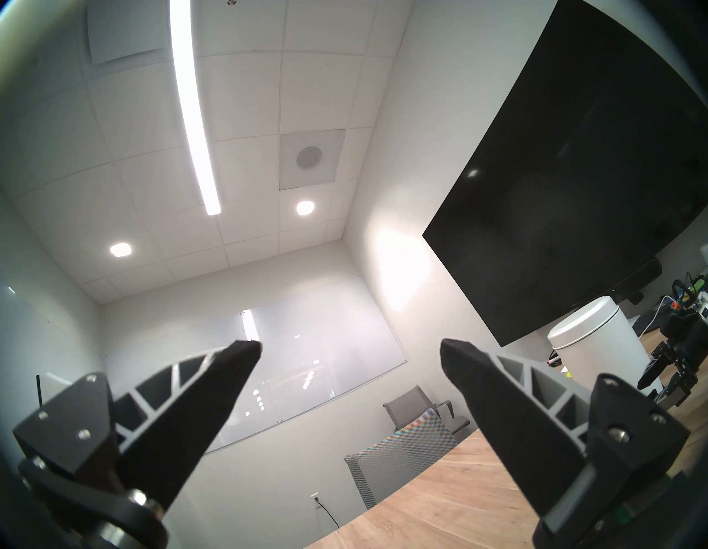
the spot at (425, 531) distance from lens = 1.7 ft.
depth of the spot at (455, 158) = 5.6 ft.
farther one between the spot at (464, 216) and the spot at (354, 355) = The spot at (354, 355).
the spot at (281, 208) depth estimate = 9.0 ft.
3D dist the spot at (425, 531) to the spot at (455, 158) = 6.2 ft.
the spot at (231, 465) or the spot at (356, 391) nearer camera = The spot at (231, 465).
